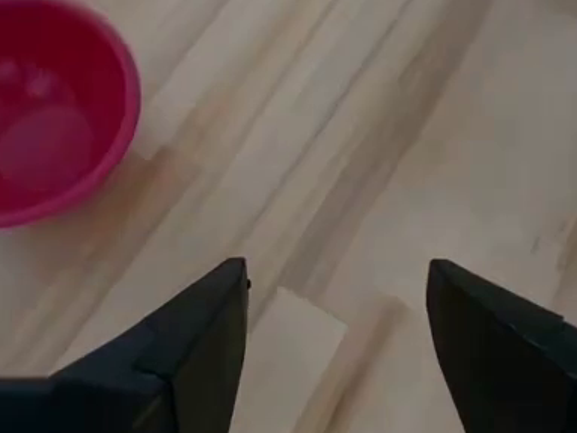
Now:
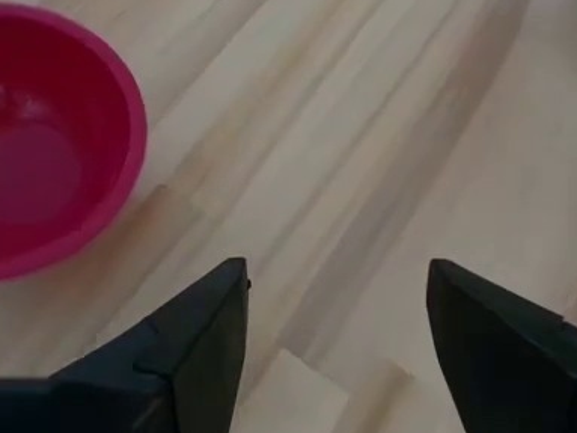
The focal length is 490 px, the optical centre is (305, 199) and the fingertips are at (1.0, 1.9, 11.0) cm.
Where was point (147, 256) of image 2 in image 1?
[154, 209]
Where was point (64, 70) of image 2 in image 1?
[68, 43]
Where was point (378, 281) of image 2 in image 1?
[371, 223]
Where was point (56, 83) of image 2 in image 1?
[63, 57]
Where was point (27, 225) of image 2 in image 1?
[47, 184]
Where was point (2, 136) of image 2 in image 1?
[20, 107]
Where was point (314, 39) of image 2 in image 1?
[296, 8]
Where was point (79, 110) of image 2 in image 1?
[84, 80]
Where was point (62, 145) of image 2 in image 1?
[73, 113]
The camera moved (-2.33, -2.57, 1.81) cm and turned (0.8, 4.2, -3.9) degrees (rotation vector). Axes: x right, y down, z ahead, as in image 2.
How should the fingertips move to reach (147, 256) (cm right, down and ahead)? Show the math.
In image 1: (154, 209)
Lens distortion: small
Corrected for the turn = (154, 209) rotated by (-0.8, -4.2, 3.9) degrees = (113, 204)
Shift in y = 204 - 256 = -52 px
Pixels from centre = 204 - 199 = 5 px
Depth = (focal length * move down - pixels from centre * move ahead) / shift = (490 * (-2.57) - 5 * 1.81) / (-52) = (-1259.3 - 9.05) / (-52) = -1268.35 / (-52) = 24.4 cm
Right of the camera = (x - centre x) * depth / focal length = (147 - 305) * 24.4 / 490 = -7.9 cm
Down from the camera = (y - centre y) * depth / focal length = (256 - 199) * 24.4 / 490 = 2.8 cm
Offset = (right, down, depth) - fingertips = (-7.9, 2.8, 24.4) - (1.0, 1.9, 11.0) = (-8.9, 0.9, 13.4) cm
Between the fingers? no
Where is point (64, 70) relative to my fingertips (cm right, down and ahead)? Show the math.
In image 1: (68, 43)
Lens distortion: small
Corrected for the turn = (68, 43) rotated by (-0.8, -4.2, 3.9) degrees = (35, 27)
Shift in y = 27 - 70 = -43 px
Pixels from centre = 27 - 199 = -172 px
Depth = (focal length * move down - pixels from centre * move ahead) / shift = (490 * (-2.57) - (-172) * 1.81) / (-43) = (-1259.3 - (-311.32)) / (-43) = -947.98 / (-43) = 22.0 cm
Right of the camera: about -11.0 cm
Down from the camera: about -5.9 cm
Offset = (right, down, depth) - fingertips = (-11.0, -5.9, 22.0) - (1.0, 1.9, 11.0) = (-12.0, -7.8, 11.0) cm
Between the fingers? no
